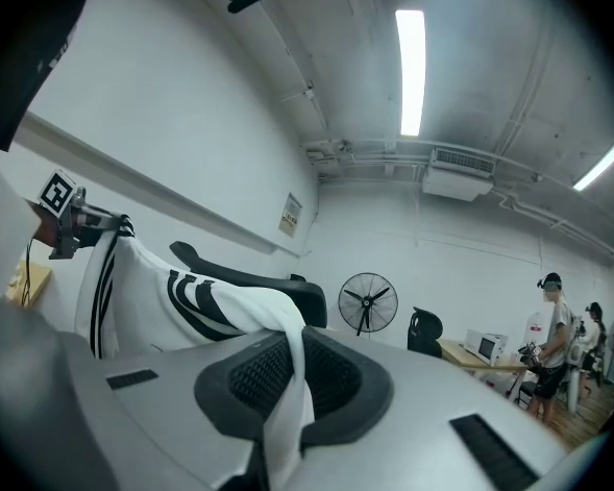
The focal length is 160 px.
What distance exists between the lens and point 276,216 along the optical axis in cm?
200.4

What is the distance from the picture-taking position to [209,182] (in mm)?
1110

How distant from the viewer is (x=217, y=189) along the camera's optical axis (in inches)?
46.96

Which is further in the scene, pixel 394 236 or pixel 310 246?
pixel 310 246

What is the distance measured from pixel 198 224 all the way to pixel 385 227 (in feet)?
8.42

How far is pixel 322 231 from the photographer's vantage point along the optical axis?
283.0cm

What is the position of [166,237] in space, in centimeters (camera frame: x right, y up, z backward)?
(-110.2, 7.2, -98.8)

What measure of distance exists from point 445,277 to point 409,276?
0.58 metres

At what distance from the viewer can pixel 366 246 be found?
98.23 inches

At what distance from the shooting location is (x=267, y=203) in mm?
1804

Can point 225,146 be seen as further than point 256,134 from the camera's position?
No

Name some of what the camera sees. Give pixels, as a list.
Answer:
- striped cloth (228,303)

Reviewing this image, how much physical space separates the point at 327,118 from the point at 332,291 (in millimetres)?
2626

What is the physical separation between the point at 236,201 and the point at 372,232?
2.09 metres

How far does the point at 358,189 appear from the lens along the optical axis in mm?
2781

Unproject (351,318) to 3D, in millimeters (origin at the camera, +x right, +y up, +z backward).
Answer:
(626, -1010, -2033)

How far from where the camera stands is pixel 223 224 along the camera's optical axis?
4.849ft
